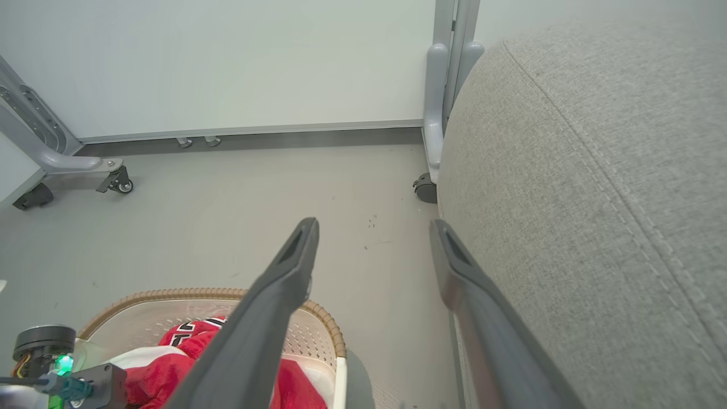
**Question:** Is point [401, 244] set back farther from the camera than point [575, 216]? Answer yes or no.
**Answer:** Yes.

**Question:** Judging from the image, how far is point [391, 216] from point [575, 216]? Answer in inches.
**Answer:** 16.0 in.

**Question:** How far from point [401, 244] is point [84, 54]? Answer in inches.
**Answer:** 30.5 in.

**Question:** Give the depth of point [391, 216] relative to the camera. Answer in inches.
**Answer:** 21.5 in.

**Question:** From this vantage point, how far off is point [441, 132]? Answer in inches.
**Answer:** 23.2 in.

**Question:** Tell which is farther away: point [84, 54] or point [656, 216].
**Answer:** Point [84, 54].

